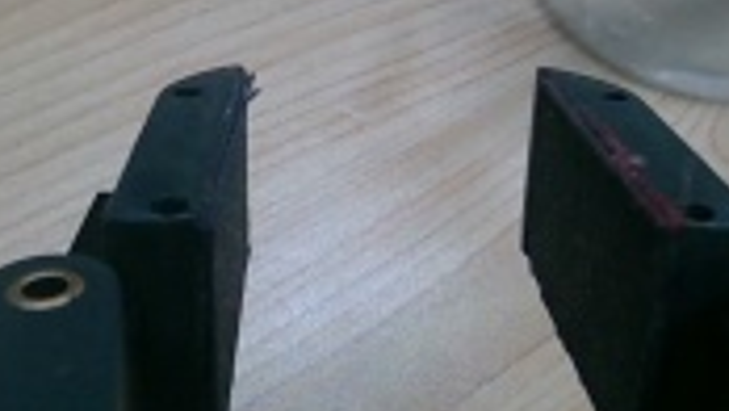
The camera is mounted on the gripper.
Depth-wise, the surface at (144, 10) or the surface at (165, 278): which comes first?

surface at (165, 278)

Estimate how far from the lens the surface at (207, 27) is. Measure in centimetres. A rough figure will do. Digits only.

21

How far are the surface at (207, 27) and the surface at (429, 257) from each other in centimetres? A rough figure will do. Digits only.

8

Estimate the true distance between the surface at (270, 81) and the surface at (144, 10). Measure in centimetres. A rough figure will do. Digits only.

4

What depth would a depth sensor at the camera report for the surface at (429, 299) in centimetres? A rough figure will do. Digits only.

17

the surface at (429, 257) further than 10 centimetres from cam
Yes or no?

Yes

